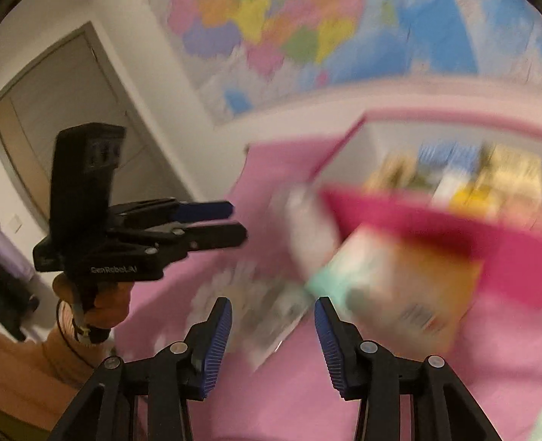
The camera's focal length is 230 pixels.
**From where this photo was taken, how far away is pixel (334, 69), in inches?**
Roughly 12.9 inches from the viewpoint.

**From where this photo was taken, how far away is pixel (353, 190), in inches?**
Roughly 7.5 inches from the viewpoint.

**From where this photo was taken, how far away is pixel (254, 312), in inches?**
Roughly 9.9 inches from the viewpoint.

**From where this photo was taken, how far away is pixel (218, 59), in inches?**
Roughly 19.6 inches from the viewpoint.

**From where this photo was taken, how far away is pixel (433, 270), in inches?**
Roughly 5.6 inches from the viewpoint.

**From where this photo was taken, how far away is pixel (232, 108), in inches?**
Roughly 24.3 inches from the viewpoint.

